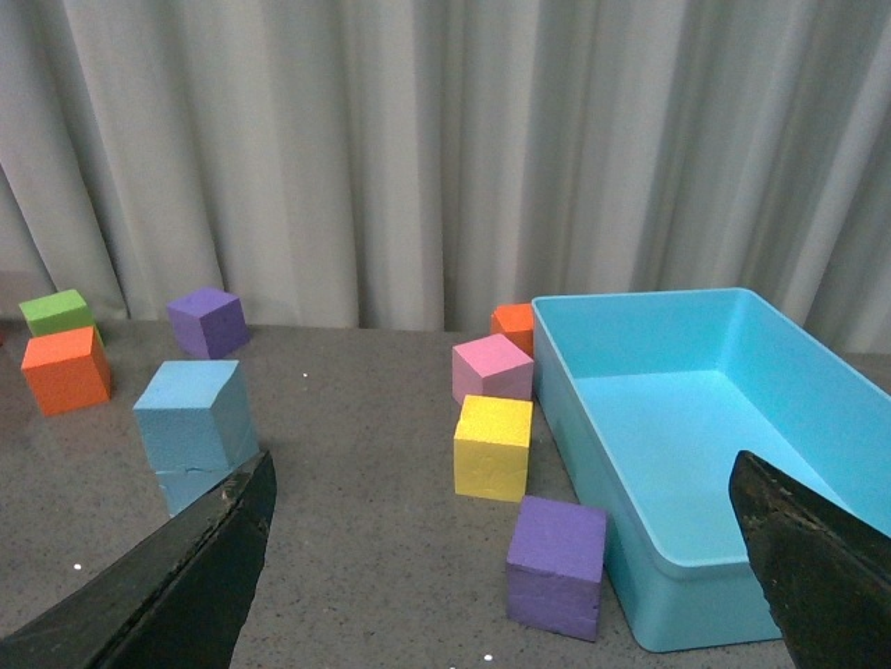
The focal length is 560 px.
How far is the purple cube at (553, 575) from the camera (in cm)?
35.4
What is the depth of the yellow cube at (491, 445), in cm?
46.4
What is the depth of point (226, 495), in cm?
8.4
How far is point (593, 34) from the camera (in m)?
0.580
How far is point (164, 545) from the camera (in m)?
0.073
